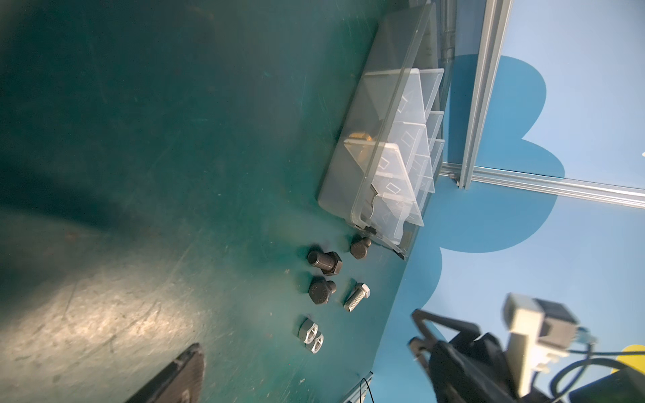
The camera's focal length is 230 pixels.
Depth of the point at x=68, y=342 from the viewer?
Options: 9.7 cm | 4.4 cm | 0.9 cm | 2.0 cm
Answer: 9.7 cm
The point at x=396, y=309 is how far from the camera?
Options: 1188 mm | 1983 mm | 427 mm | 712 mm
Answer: 712 mm
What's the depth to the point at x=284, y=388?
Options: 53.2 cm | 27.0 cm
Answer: 27.0 cm
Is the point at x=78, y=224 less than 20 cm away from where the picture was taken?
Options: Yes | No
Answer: Yes
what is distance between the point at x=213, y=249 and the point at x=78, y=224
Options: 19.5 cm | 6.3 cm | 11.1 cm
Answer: 6.3 cm
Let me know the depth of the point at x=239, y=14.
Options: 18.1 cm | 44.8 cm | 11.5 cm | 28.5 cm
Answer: 11.5 cm
